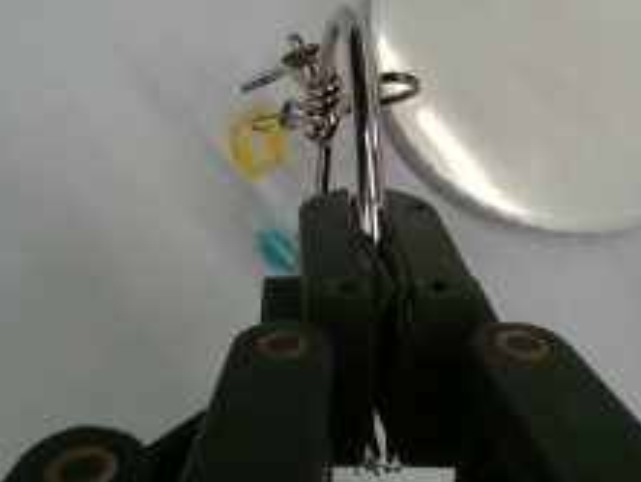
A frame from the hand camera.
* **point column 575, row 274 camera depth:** 27.0 cm
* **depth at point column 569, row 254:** 27.0 cm
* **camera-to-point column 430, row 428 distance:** 8.3 cm
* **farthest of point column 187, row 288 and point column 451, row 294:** point column 187, row 288
